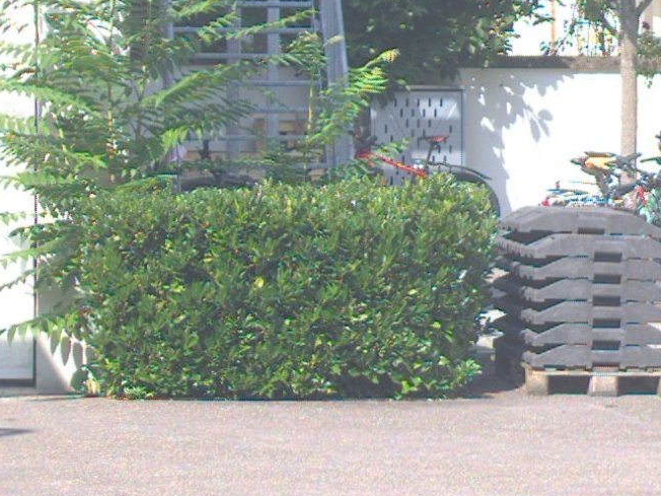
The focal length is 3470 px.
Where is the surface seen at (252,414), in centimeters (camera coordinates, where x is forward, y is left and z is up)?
(1683, 38, -80)

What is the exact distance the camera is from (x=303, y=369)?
57.8 ft

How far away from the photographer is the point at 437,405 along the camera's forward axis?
17.5 metres

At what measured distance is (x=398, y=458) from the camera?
1494 cm

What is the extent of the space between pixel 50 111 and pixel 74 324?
5.48 feet

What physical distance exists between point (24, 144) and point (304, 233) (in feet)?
9.80

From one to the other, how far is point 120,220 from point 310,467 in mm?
3527

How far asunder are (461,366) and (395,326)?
1.48 ft

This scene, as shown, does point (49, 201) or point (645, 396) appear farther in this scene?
point (49, 201)

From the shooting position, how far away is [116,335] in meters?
19.5

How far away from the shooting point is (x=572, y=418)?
1695 centimetres

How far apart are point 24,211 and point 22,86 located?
2.72 ft

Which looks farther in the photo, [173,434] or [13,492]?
[173,434]

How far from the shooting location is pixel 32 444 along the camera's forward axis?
1522 cm

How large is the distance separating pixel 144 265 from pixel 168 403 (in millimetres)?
701

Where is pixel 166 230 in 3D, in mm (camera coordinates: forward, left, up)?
(17579, 827, 86)

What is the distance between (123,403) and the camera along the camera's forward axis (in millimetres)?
17511

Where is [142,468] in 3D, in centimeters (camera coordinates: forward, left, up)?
(1431, 77, -90)

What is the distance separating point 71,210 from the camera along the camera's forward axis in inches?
767

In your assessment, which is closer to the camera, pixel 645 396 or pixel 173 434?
pixel 173 434

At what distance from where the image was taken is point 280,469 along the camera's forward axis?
14304 millimetres

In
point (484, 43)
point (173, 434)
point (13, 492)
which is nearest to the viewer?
point (13, 492)

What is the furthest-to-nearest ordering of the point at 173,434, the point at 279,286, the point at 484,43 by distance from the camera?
the point at 484,43, the point at 279,286, the point at 173,434
